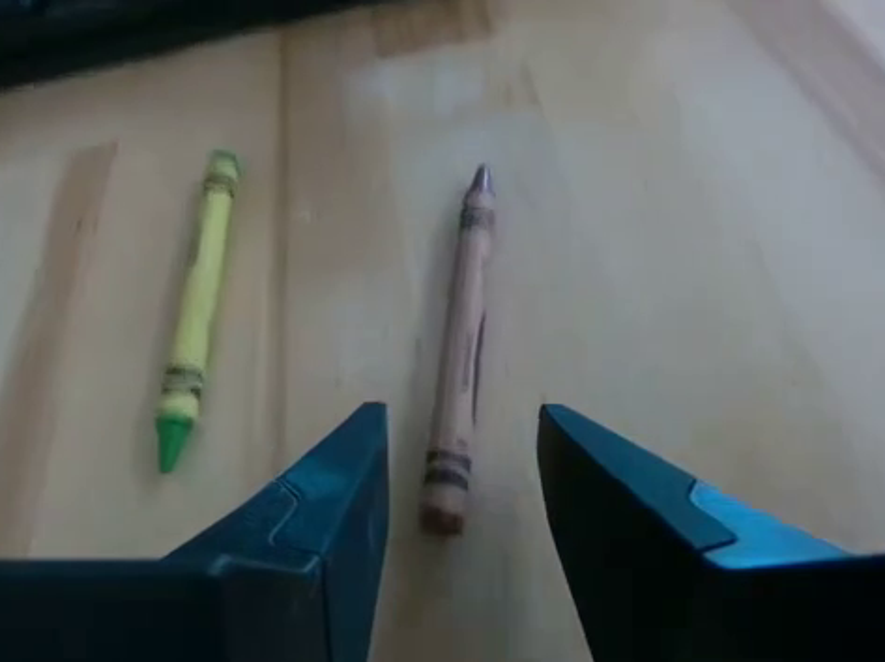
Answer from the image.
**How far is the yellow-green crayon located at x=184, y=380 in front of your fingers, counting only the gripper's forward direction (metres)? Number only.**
0.023

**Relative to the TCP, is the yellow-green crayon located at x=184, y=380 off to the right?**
Nope.

